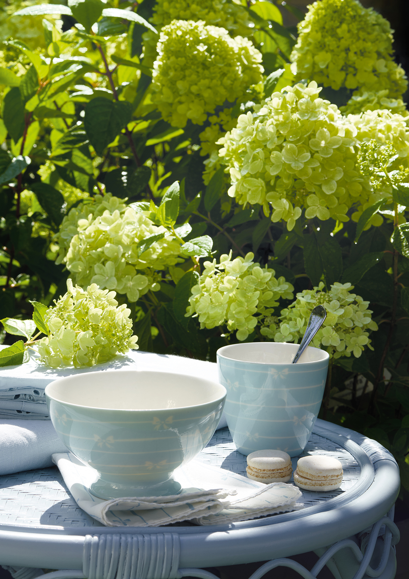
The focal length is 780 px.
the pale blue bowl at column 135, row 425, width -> 12.7 centimeters
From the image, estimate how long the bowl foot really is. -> 7.4 centimeters
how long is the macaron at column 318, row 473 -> 4.2 centimeters
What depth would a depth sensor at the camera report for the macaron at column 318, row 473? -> 65.8 centimeters
